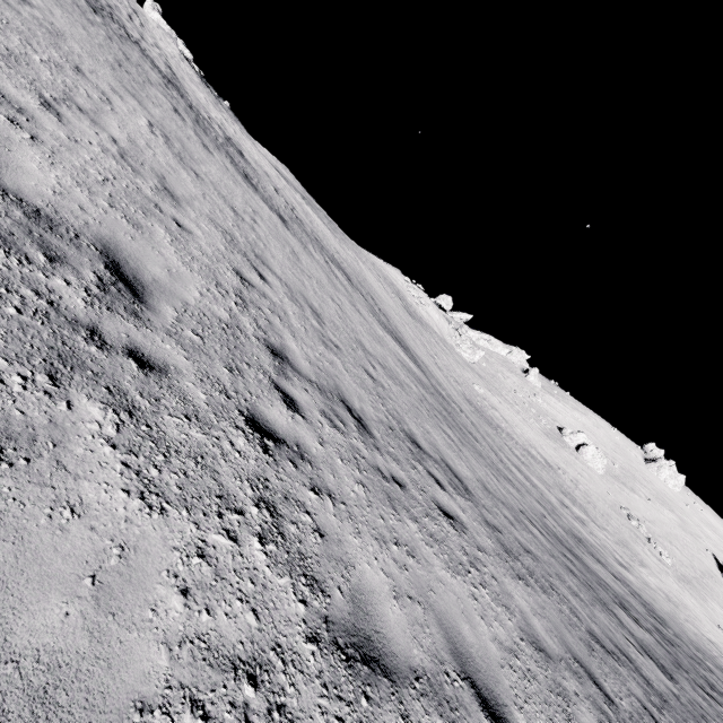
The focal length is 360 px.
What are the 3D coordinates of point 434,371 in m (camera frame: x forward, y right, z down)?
(25.64, 5.17, 0.68)

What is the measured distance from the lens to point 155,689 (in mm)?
1715

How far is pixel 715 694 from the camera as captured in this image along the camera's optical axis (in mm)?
14562

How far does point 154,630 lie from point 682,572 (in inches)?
2278

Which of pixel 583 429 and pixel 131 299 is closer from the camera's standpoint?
pixel 131 299

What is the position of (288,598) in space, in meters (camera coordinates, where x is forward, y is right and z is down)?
(2.65, -0.53, 1.73)

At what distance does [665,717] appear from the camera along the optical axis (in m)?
7.47

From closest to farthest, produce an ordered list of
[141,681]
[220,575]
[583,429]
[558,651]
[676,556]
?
1. [141,681]
2. [220,575]
3. [558,651]
4. [676,556]
5. [583,429]

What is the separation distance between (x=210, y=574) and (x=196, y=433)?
3.97 feet

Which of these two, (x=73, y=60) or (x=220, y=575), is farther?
(x=73, y=60)

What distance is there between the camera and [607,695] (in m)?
5.95

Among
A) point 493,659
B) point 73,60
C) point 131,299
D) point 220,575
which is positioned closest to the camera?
point 220,575

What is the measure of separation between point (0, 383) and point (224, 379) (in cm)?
204

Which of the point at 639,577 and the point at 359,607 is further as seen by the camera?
the point at 639,577

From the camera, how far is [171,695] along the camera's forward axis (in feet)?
5.72

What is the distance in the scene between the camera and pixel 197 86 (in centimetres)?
2647

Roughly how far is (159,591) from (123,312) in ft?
8.80

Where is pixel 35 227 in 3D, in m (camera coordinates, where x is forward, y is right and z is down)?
(3.51, -3.17, -1.30)

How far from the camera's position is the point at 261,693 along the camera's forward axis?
2051 mm

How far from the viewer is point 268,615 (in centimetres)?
243

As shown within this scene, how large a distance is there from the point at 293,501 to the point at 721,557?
7880cm

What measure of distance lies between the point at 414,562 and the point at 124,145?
29.0ft

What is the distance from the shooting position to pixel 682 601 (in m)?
33.5
